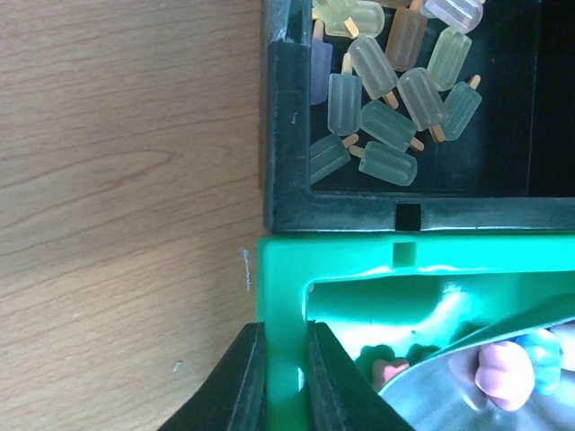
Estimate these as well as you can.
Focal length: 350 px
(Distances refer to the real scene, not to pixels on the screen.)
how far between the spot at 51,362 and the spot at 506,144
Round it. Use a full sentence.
The distance separating the spot at 51,362 and the spot at 506,144 is roughly 23 centimetres.
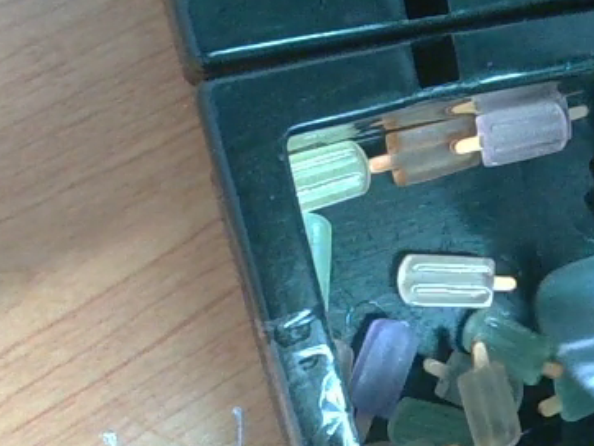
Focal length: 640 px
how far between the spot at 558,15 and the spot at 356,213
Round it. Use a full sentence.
The distance separating the spot at 558,15 and the spot at 356,213 is roughly 8 centimetres.
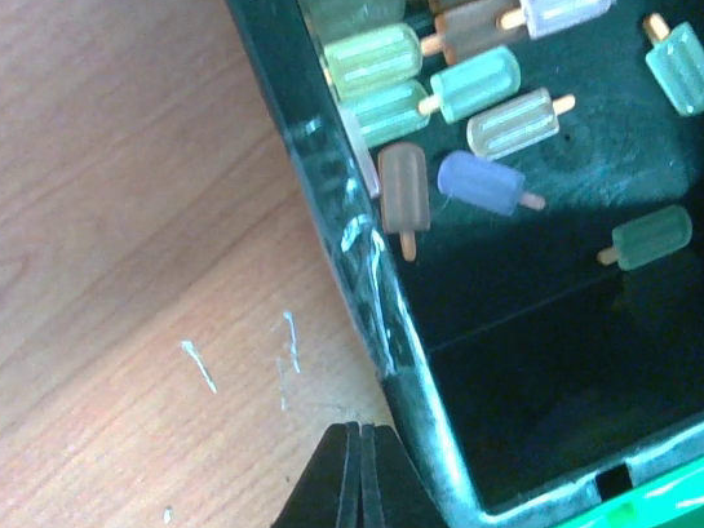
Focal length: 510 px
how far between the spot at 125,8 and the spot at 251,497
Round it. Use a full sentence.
The distance separating the spot at 125,8 and the spot at 251,497 is roughly 15 centimetres.
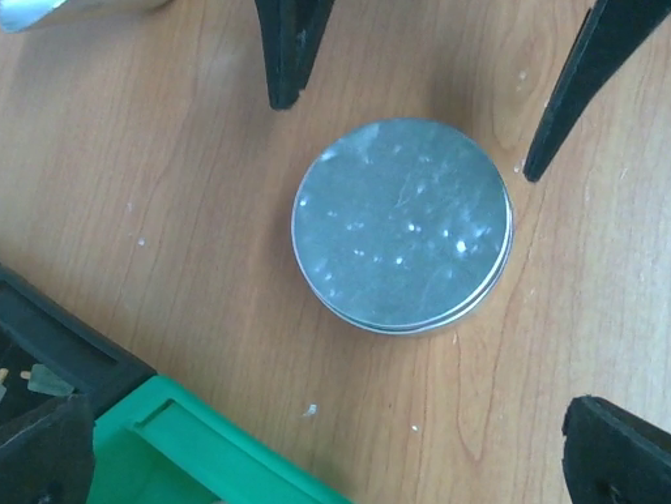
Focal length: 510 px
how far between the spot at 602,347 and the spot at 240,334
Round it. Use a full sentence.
The distance separating the spot at 602,347 and the spot at 240,334 is roughly 17 centimetres.
